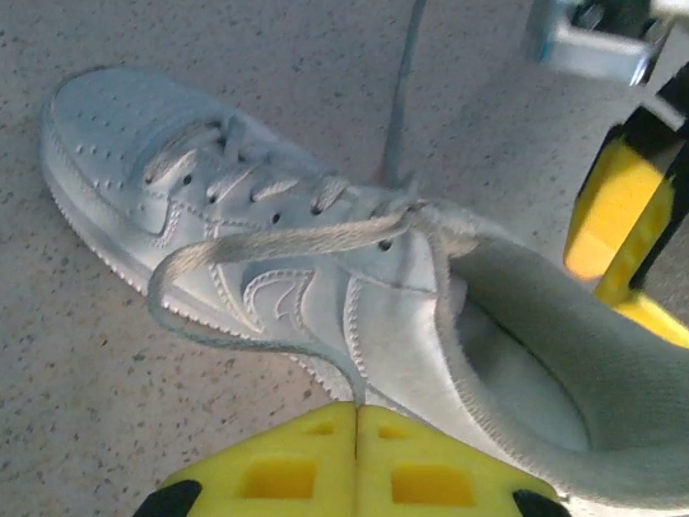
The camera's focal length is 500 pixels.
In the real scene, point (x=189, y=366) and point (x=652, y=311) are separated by 18.1 cm, point to point.
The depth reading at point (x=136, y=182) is 17.8 cm.
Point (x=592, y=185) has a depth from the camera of 22.5 cm.
